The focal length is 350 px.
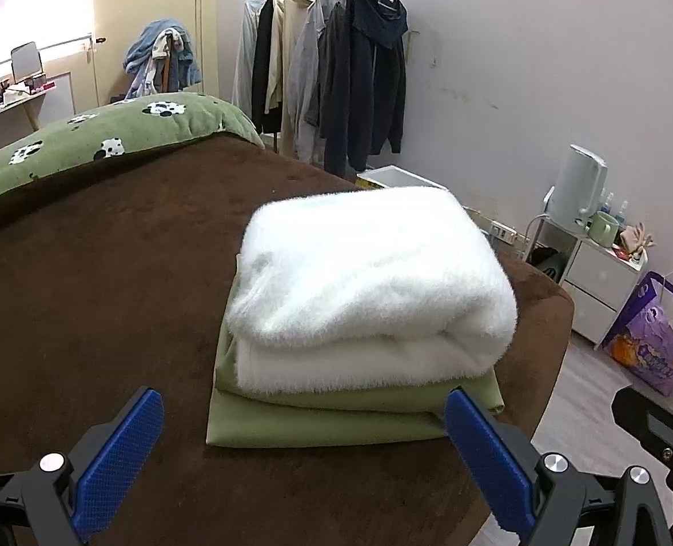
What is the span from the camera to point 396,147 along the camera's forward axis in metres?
1.590

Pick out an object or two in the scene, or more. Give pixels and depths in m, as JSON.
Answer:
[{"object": "brown bed", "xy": [40, 313], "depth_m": 0.380}, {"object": "green panda-print blanket", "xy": [12, 165], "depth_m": 0.561}, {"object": "folded fluffy white garment", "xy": [372, 285], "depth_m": 0.275}, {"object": "folded green garment", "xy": [332, 416], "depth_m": 0.283}]

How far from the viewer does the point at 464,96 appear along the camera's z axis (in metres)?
1.290

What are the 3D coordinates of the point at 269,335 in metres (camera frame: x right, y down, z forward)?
(-0.051, 0.048, 0.264)

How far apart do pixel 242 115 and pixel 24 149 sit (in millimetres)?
698

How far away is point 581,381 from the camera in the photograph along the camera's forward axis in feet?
2.981

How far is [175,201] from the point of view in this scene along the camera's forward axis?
65.9 centimetres

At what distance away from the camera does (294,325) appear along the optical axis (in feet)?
0.874

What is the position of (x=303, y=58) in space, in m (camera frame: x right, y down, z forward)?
(-0.105, -0.839, 1.189)

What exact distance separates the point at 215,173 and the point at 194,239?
282 millimetres

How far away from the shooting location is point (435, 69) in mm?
1308

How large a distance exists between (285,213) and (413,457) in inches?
11.86

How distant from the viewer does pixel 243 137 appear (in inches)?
39.82

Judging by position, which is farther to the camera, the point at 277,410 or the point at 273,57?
the point at 273,57

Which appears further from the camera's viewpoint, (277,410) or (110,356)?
(110,356)

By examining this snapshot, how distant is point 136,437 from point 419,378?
23.7 cm

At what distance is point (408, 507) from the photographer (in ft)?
0.793

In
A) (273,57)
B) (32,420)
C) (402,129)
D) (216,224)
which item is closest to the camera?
(32,420)
